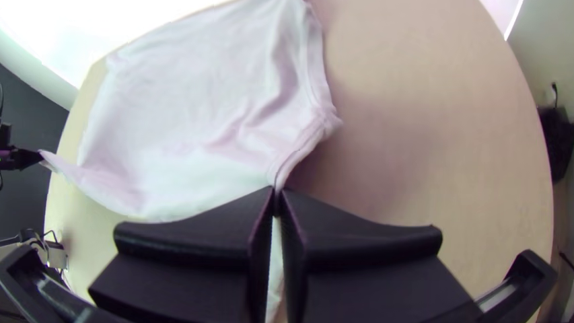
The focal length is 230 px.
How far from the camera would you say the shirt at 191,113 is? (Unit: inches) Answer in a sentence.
I'd estimate 12.5 in.
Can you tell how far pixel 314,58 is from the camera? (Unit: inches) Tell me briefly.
10.8 in from the camera.
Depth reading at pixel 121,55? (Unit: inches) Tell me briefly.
20.0 in or so.
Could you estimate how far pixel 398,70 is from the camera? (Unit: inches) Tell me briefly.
Estimated at 9.7 in.
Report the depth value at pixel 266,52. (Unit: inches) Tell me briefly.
About 11.5 in.
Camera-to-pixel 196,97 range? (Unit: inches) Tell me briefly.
Somewhere near 13.0 in.
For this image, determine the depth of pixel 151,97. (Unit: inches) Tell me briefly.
14.7 in.
